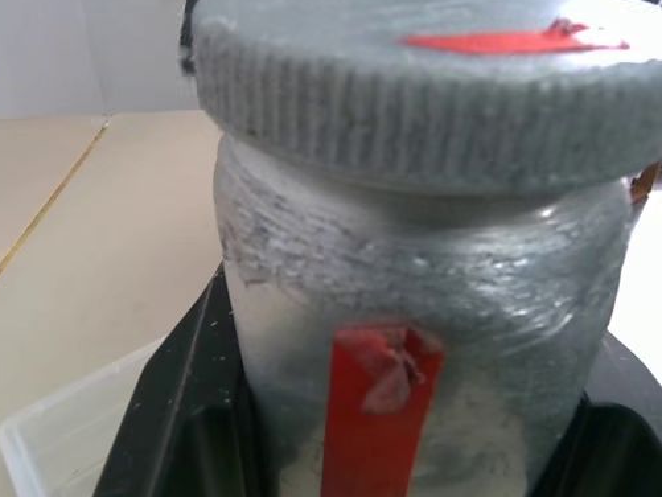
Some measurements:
The range from the camera to the surface at 650,399 is 0.063 m.
The distance separating the surface at 605,415 and the jar at 431,290 is roughly 0.029 m.
The depth at the jar at 431,290 is 0.053 m.
Measured from the camera, the surface at 609,360 is 0.068 m away.
